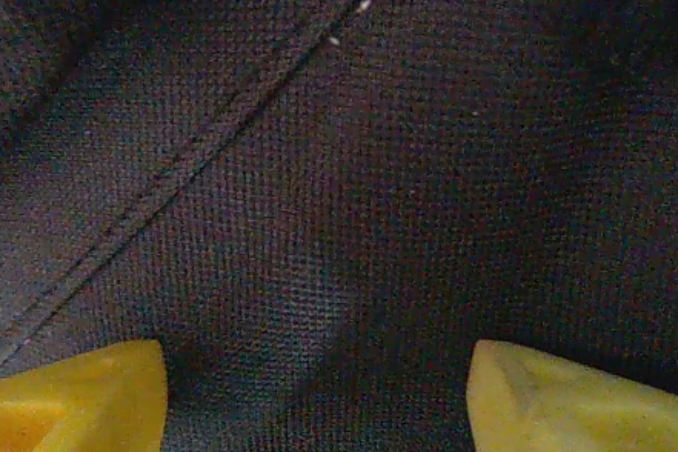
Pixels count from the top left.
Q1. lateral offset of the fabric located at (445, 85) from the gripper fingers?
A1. Right: 1.5 centimeters.

